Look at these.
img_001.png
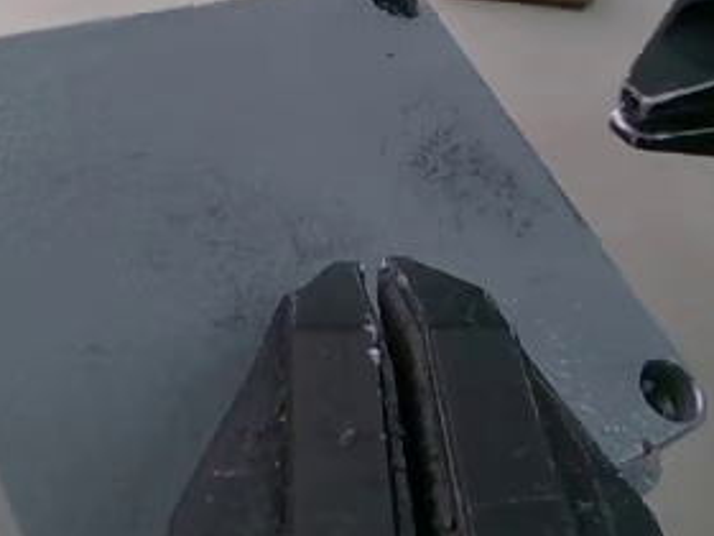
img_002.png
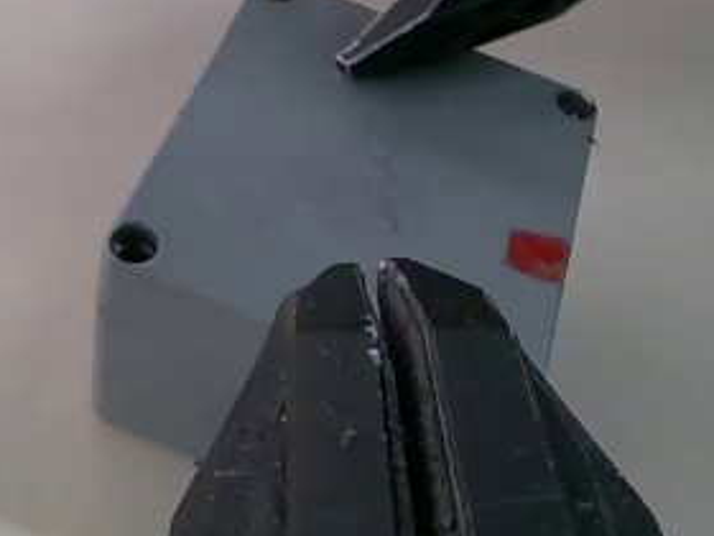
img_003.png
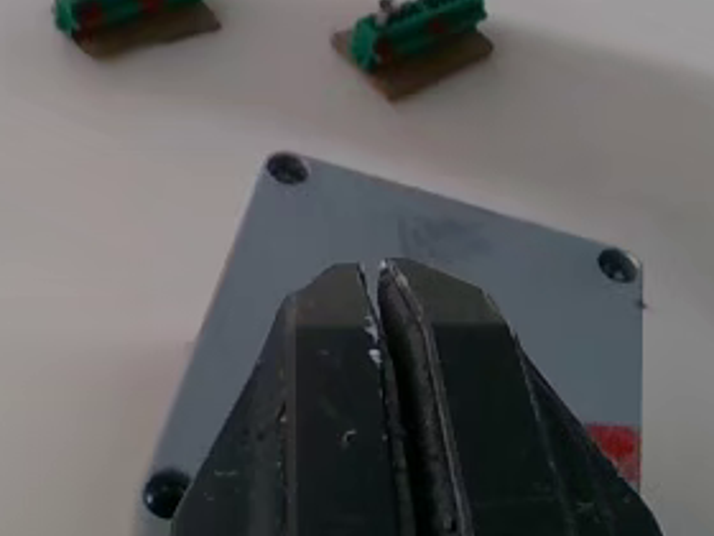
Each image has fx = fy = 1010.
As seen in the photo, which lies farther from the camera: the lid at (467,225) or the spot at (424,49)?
the spot at (424,49)

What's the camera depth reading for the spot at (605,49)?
approximately 32.5 centimetres

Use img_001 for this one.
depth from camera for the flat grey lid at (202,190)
approximately 11.6 centimetres

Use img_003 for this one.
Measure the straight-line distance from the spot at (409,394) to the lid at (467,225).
approximately 11.3 centimetres

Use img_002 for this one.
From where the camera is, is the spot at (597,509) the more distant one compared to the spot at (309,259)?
no

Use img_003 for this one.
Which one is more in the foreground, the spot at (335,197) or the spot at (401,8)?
the spot at (335,197)

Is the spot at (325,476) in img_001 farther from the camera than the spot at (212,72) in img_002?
no

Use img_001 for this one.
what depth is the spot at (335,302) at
approximately 8.7 centimetres

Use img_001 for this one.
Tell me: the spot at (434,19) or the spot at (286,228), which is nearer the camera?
the spot at (286,228)

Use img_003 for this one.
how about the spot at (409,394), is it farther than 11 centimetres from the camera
no

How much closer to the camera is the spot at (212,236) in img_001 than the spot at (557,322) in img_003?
6.3 centimetres

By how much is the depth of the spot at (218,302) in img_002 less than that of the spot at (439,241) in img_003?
2.5 centimetres

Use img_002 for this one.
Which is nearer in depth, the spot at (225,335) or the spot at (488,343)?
the spot at (488,343)

